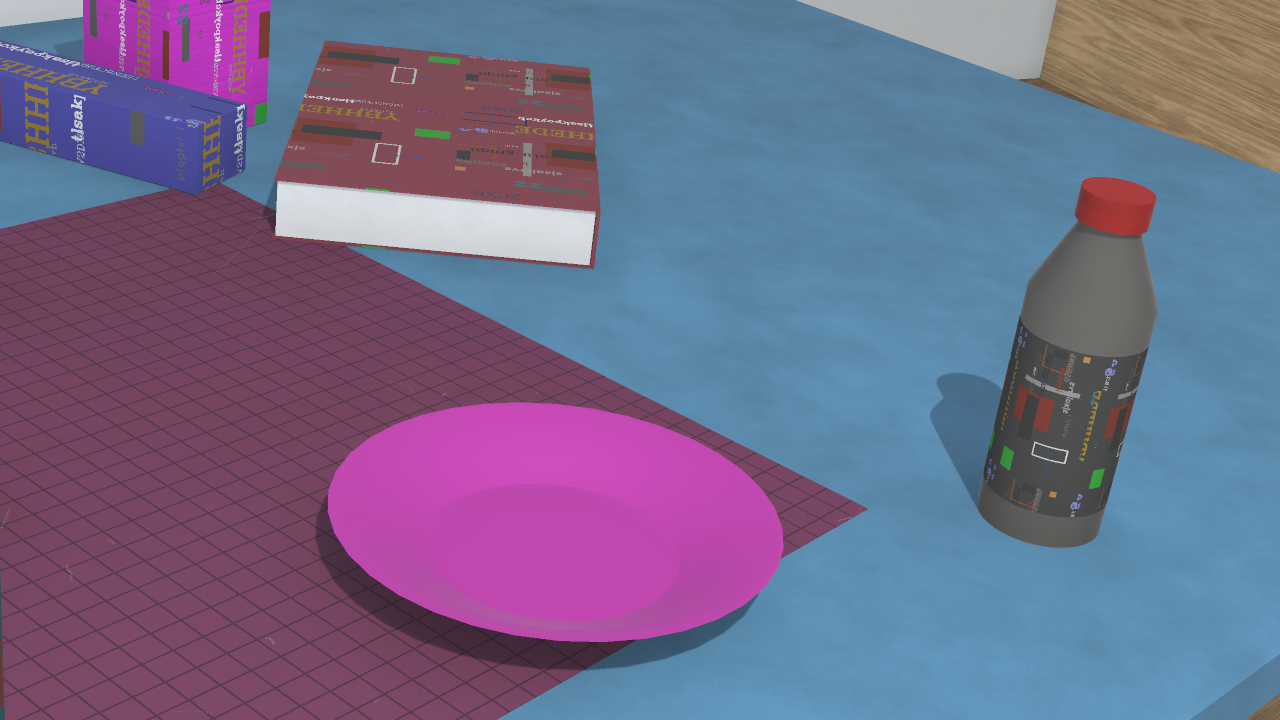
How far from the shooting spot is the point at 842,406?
2.904ft

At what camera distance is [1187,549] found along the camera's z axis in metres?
0.802

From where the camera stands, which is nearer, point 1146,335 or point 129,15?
point 1146,335

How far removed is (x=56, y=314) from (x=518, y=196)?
24.6 cm

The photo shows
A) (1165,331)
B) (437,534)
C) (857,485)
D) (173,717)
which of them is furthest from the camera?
(1165,331)

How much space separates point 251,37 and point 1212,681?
26.40 inches

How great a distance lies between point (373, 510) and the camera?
72.1 cm

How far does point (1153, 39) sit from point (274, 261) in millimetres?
3221

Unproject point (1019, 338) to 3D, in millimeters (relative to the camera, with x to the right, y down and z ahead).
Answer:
(157, -9, 773)

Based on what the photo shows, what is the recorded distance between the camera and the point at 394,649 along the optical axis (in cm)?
66.6

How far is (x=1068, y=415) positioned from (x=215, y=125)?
50.3cm

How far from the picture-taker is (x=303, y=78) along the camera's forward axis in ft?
4.004

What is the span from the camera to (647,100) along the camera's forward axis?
4.159ft

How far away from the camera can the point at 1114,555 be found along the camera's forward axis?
0.790 meters

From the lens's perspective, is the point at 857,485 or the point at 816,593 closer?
the point at 816,593

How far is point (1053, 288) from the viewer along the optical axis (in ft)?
2.469

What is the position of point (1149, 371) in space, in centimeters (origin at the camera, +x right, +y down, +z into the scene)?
(26.4, 0.6, 96.5)

